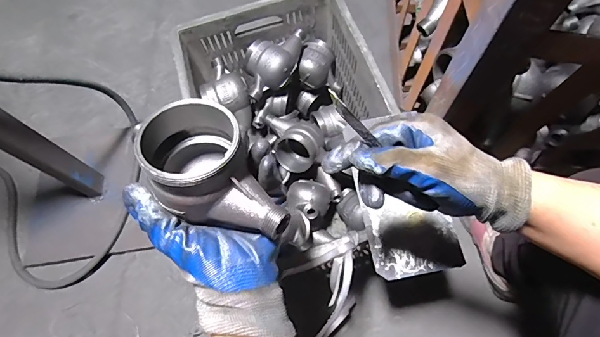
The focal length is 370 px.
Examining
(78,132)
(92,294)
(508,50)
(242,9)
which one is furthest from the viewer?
(78,132)

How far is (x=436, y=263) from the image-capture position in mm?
496

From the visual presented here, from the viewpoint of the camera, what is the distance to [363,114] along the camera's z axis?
730 mm

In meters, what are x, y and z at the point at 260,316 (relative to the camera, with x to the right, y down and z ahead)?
(-0.030, 0.113, 0.280)

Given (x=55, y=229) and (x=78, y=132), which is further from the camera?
(x=78, y=132)

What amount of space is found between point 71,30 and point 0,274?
2.133ft

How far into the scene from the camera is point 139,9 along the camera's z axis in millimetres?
1030

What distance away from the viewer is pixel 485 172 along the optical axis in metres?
0.28

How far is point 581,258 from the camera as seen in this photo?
29.5 centimetres

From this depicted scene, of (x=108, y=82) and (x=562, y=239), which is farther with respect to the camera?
(x=108, y=82)

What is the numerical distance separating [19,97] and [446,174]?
1091 millimetres

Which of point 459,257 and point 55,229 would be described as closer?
point 459,257

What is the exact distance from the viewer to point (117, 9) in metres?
1.03

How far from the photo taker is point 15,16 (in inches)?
41.58

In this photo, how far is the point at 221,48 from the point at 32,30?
0.69 metres

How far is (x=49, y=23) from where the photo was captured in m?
1.04

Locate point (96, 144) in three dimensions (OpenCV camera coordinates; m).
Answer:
(-0.485, -0.058, 0.877)

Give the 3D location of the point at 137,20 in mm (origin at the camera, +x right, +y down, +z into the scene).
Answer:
(-452, -411, 1021)

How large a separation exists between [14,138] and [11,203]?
36.4cm

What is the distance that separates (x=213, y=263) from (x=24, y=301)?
726mm

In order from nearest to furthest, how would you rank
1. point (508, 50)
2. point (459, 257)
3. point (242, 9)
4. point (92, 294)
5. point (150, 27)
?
point (508, 50) → point (459, 257) → point (242, 9) → point (92, 294) → point (150, 27)

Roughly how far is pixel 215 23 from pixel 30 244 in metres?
0.63

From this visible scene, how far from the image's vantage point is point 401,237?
0.51 metres
